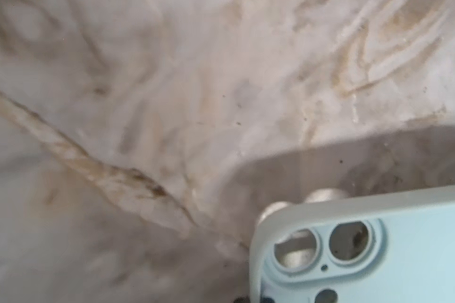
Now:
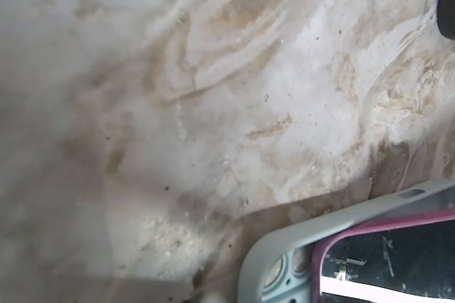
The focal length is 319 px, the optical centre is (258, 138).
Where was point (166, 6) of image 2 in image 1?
[351, 17]
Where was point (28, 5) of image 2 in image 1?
[268, 26]
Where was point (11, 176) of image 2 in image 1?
[249, 143]
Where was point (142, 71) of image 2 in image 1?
[332, 68]
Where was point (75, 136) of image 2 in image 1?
[286, 117]
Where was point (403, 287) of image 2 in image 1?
moved
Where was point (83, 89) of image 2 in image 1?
[293, 83]
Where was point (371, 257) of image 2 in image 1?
moved
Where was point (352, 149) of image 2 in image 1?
out of view
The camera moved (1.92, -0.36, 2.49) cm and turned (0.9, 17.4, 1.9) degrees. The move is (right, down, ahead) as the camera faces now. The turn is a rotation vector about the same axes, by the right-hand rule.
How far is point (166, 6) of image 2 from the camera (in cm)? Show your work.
In image 1: (351, 17)
Lens distortion: small, but non-square pixels can throw off triangulation
Estimated depth ~ 7.7 cm
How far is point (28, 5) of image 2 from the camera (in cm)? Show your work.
In image 1: (268, 26)
Lens distortion: small, but non-square pixels can throw off triangulation
Estimated depth ~ 6.2 cm
